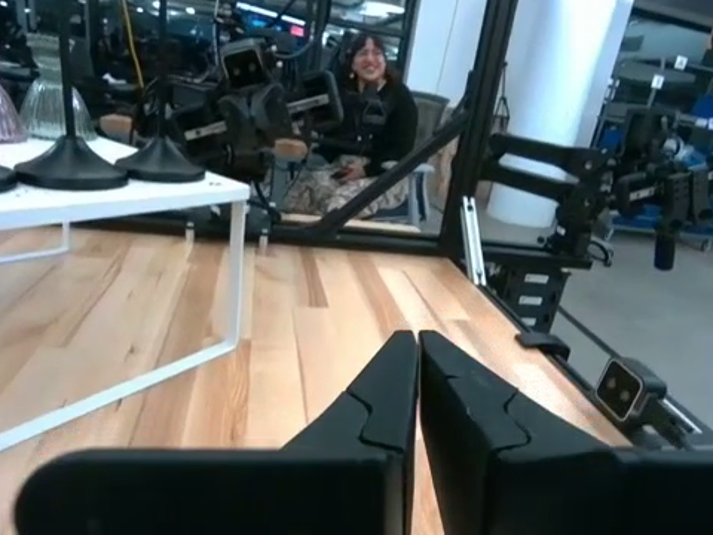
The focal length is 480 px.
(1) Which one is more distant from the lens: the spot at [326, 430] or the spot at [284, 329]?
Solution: the spot at [284, 329]
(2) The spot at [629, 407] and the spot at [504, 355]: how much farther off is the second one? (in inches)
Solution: about 5.2 in
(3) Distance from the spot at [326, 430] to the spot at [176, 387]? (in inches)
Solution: about 15.8 in
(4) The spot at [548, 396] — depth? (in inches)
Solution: about 19.2 in
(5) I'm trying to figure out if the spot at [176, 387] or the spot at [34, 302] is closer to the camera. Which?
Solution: the spot at [176, 387]
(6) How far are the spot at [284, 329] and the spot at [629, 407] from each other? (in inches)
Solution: about 13.9 in
